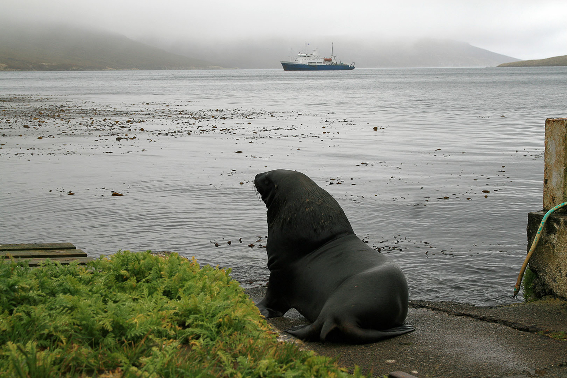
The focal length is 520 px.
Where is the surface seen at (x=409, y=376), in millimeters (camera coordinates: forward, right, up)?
(3100, 755, -1121)

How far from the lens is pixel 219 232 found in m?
8.07

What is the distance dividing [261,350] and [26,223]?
6.70 m

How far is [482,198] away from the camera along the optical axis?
9766 mm

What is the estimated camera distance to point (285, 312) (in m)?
5.01

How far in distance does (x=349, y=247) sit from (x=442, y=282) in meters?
1.90

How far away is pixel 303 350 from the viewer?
3375 mm

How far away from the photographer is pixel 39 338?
302 cm

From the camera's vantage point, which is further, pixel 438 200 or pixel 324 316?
pixel 438 200

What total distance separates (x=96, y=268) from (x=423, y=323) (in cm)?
294

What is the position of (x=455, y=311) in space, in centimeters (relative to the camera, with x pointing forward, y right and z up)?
(500, 166, -118)

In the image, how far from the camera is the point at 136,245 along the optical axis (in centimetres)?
736

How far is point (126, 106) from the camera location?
3528 cm

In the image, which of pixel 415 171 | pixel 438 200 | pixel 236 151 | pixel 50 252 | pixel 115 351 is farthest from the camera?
pixel 236 151

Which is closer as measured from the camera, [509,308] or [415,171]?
[509,308]

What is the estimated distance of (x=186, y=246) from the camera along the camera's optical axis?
739 cm

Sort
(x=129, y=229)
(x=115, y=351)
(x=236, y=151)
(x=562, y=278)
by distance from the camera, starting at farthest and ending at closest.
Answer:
(x=236, y=151)
(x=129, y=229)
(x=562, y=278)
(x=115, y=351)

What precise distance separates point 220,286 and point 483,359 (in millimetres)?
2027

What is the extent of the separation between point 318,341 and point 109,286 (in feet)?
5.73

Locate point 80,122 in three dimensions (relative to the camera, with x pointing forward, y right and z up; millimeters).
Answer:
(23859, -9367, 3045)

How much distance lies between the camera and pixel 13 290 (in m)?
3.63

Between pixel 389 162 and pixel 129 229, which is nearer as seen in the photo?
pixel 129 229

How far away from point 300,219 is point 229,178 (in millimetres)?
7117
